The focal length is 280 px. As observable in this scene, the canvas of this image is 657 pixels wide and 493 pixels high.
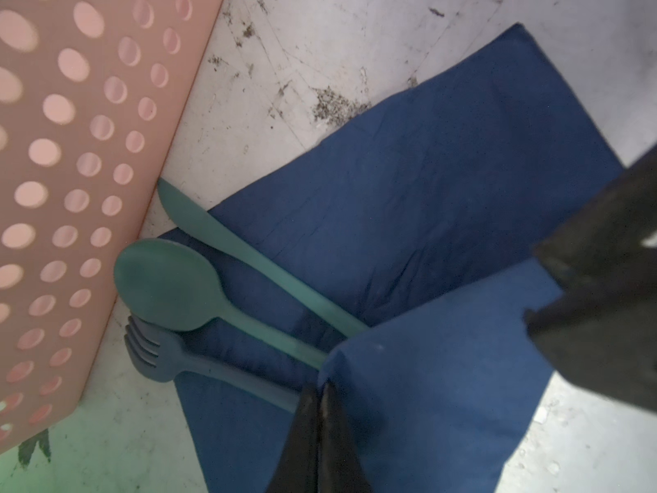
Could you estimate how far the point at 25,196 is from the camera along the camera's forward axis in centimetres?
9.2

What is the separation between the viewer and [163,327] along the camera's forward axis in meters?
0.130

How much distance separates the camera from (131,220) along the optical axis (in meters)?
0.138

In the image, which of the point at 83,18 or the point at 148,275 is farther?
the point at 148,275

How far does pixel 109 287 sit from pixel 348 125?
14.3cm

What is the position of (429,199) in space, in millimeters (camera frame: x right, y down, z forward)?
(41, -18, 115)

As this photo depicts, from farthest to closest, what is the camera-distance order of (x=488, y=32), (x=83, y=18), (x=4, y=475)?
(x=4, y=475) → (x=488, y=32) → (x=83, y=18)

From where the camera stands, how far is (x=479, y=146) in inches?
4.35

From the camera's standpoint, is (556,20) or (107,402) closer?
(556,20)

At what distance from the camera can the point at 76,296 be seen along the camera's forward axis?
126mm

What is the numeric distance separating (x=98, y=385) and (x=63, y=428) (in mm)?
38

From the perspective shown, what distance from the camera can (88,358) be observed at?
0.147 meters

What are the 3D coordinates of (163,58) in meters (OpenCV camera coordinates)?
(-0.073, -0.078, 0.119)

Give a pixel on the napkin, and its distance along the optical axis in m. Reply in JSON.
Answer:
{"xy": [446, 192], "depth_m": 0.113}

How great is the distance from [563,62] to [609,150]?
0.116 feet

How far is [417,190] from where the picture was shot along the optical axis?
4.55 inches

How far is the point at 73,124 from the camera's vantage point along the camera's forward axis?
97 mm

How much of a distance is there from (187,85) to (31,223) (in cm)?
8.7
